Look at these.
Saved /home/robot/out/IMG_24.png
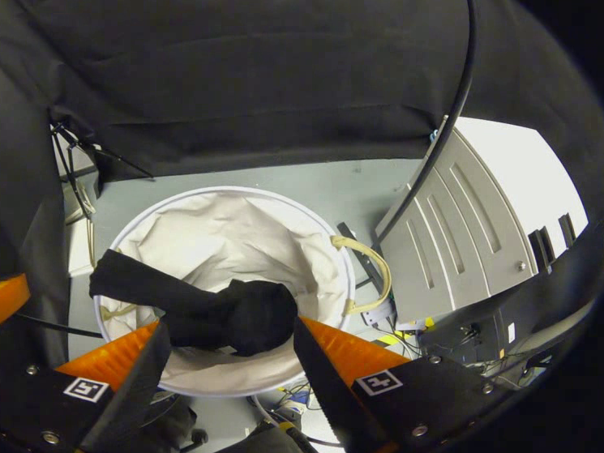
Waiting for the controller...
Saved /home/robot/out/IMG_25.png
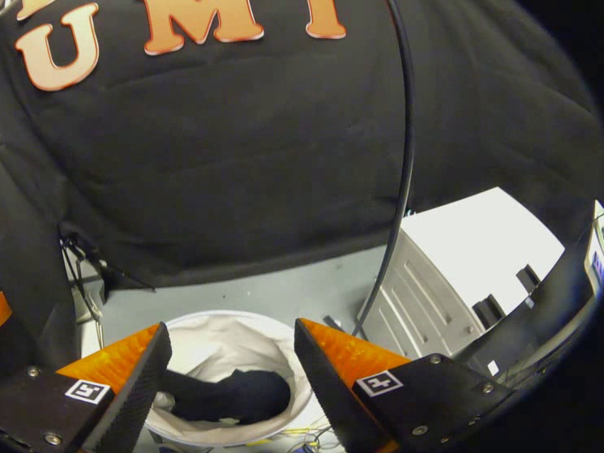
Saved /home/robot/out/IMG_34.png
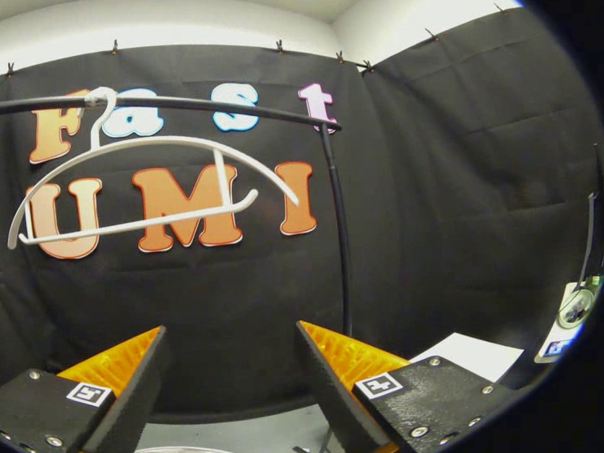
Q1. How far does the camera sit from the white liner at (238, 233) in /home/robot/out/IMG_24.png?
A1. 20.4 inches.

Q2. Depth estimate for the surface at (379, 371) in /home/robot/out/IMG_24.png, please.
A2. 3.7 inches.

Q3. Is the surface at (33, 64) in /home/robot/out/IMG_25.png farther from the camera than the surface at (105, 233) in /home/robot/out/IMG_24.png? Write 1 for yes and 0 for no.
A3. 0

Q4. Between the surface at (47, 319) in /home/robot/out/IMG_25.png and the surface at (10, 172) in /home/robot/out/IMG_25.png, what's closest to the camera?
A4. The surface at (10, 172) in /home/robot/out/IMG_25.png.

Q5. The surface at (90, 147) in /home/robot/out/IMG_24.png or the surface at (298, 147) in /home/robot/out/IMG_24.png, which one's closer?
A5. The surface at (90, 147) in /home/robot/out/IMG_24.png.

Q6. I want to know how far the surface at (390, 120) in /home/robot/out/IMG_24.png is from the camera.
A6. 37.8 inches.

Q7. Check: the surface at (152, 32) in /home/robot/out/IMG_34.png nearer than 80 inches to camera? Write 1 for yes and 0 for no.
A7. 1

